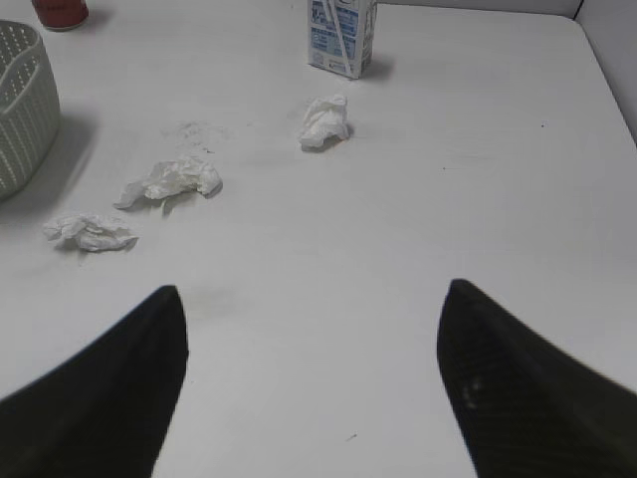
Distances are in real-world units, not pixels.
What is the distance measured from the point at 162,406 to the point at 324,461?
20.0 centimetres

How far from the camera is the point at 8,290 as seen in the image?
34.8cm

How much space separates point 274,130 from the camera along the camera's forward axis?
17.83 inches

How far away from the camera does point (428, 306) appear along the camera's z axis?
336mm

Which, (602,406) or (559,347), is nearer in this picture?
(602,406)

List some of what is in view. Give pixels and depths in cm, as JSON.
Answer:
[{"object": "blue-and-white drink carton", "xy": [341, 37], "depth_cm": 47.7}]

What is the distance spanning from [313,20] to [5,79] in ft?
0.89

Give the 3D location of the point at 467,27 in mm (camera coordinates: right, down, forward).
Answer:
(171, -225, 573)

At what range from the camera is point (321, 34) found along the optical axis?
487 millimetres

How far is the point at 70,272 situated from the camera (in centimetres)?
35.7

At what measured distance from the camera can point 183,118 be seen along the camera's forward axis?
0.46 metres

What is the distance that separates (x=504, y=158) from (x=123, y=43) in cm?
42.2

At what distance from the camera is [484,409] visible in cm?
9.6

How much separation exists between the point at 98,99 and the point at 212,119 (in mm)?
120

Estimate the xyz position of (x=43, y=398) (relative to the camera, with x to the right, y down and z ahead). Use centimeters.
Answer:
(-4.1, 2.7, 7.4)

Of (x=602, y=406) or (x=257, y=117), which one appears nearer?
(x=602, y=406)

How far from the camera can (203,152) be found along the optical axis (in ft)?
1.42

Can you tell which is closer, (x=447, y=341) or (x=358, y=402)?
(x=447, y=341)
